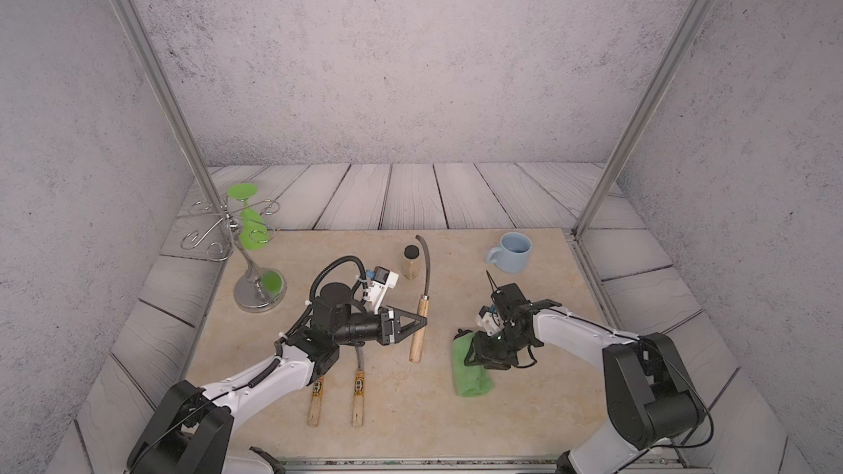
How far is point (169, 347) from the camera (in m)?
0.928
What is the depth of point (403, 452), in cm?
80.7
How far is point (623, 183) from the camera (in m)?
1.049
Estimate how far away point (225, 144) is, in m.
1.031
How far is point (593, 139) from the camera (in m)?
1.023
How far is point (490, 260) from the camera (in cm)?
111.4
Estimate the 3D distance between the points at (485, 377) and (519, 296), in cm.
23.3
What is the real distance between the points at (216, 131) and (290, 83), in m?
0.254
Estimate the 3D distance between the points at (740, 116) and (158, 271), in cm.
126.9
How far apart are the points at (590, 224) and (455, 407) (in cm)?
77.6
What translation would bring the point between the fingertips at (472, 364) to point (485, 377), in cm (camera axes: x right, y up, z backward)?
2.5, -2.6, 2.1
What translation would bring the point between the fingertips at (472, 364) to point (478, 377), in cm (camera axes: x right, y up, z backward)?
0.1, -1.5, 5.4
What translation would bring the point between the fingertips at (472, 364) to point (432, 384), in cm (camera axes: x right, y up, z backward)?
-9.8, -4.7, 0.1
